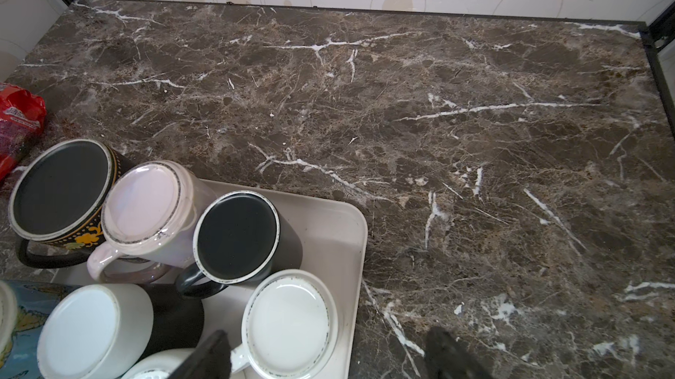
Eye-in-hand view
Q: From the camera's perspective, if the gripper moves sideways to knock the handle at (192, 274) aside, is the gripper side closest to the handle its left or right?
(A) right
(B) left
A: (B) left
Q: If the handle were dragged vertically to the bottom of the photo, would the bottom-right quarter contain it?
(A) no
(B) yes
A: (A) no
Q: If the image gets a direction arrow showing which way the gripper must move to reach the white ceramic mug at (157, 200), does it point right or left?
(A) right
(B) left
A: (B) left
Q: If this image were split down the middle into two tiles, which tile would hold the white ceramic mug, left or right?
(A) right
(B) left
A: (B) left
